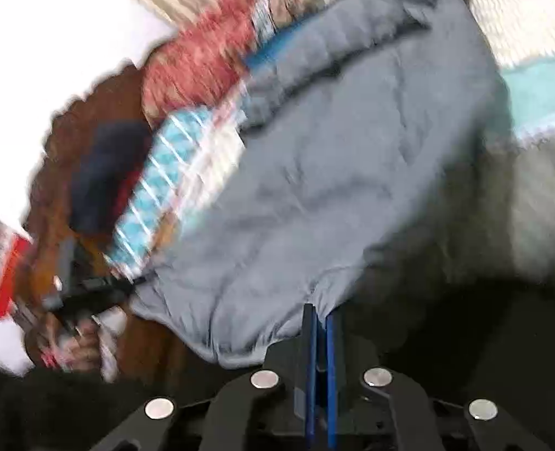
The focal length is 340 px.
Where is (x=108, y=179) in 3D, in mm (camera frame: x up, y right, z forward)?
(161, -598, 1078)

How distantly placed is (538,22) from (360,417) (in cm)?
34.9

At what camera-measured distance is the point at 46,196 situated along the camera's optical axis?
1.178 meters

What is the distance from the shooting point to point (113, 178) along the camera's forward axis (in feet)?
3.565

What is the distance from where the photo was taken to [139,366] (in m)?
0.907

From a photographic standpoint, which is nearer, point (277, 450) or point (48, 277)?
point (277, 450)

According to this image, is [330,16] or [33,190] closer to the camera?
[330,16]

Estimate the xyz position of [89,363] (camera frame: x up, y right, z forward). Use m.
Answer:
(-0.196, -0.280, 0.408)

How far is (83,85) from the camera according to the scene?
54.22 inches

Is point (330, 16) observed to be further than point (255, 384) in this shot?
Yes

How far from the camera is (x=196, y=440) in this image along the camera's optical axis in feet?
0.218

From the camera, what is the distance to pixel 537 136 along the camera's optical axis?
16.3 cm

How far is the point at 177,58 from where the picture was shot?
131.4cm

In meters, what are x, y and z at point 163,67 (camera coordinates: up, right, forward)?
(0.717, -0.543, 1.370)

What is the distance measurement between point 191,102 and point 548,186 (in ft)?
4.222

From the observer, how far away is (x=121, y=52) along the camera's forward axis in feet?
4.963

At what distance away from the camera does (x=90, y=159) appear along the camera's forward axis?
113.2 cm

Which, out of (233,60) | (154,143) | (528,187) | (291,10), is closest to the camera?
(528,187)

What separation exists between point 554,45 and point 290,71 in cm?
42.6

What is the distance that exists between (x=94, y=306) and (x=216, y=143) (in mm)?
624

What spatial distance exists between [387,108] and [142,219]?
1.003m

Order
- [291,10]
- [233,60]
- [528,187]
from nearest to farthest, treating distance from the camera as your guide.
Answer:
[528,187]
[291,10]
[233,60]

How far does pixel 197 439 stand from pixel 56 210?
1.469 m
